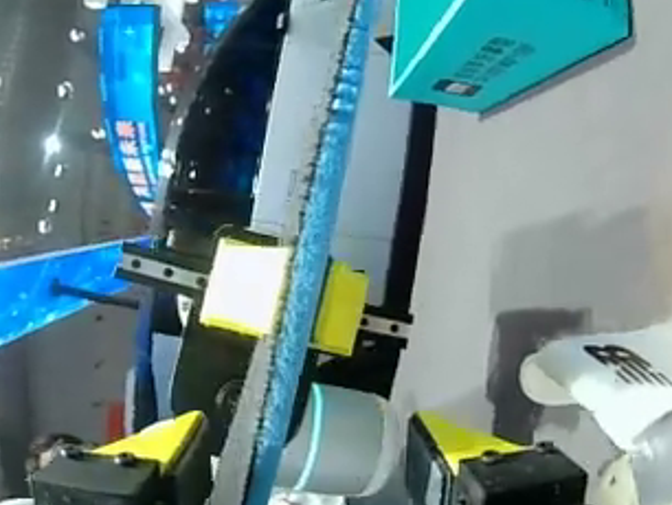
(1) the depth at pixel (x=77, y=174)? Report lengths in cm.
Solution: 602.7cm
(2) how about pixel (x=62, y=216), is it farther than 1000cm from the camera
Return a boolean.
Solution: false
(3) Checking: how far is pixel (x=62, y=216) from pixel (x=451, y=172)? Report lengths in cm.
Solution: 682.6cm
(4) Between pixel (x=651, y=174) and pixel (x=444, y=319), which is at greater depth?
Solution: pixel (x=444, y=319)
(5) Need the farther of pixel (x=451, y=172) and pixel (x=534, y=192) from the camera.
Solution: pixel (x=451, y=172)
